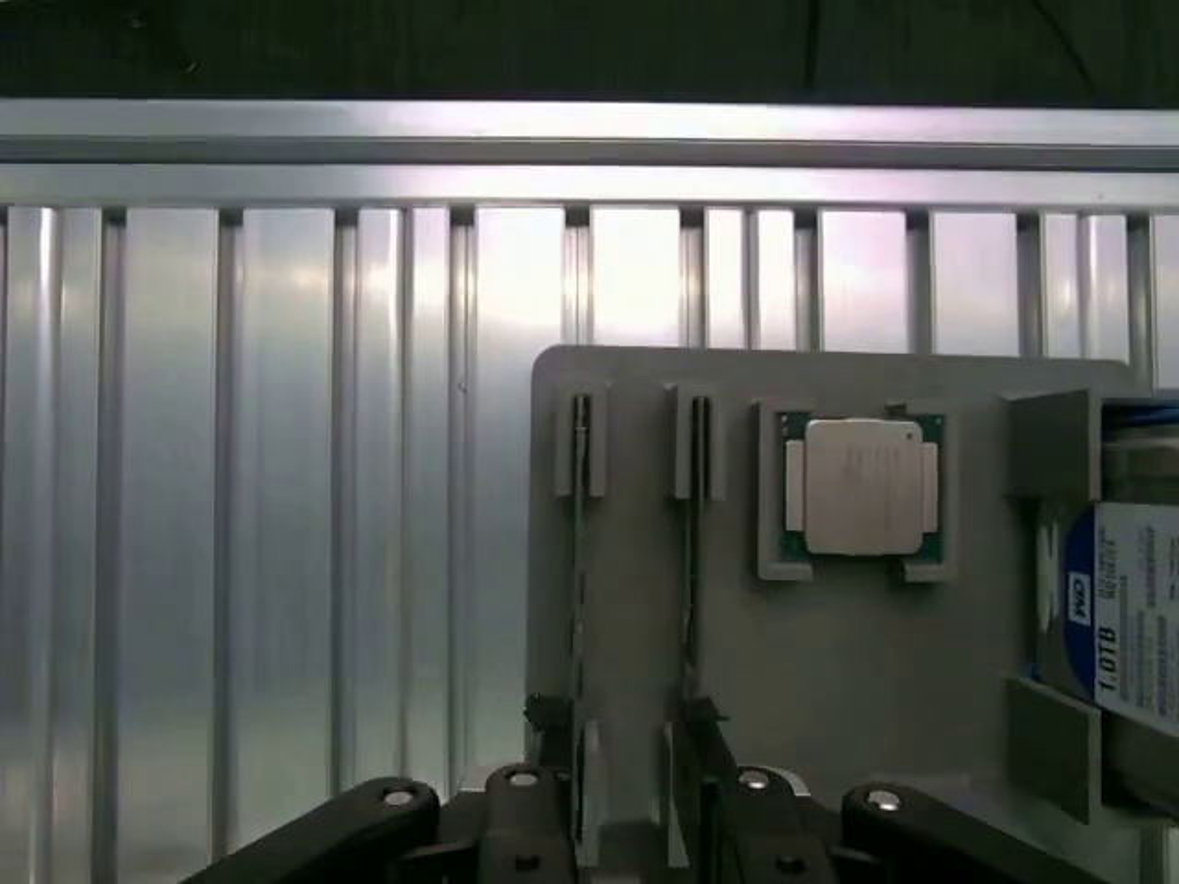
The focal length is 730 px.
Input: For a two-finger grasp, how wide is the square silver processor chip?
Options: 0.7 inches | 1.0 inches | 1.5 inches
Output: 1.5 inches
Input: If you stretched a string from the grey holder near (x=829, y=680) straight to the square silver processor chip near (x=859, y=483), how long would it be?
Options: 1.7 inches | 2.6 inches
Output: 2.6 inches
Input: What's the spatial distance between the hard drive near (x=1113, y=628) and the table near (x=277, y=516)?
Options: 10.1 inches | 16.8 inches
Output: 10.1 inches
Input: Of the two, the table and the hard drive, which one is farther back?
Options: the hard drive | the table
Output: the table
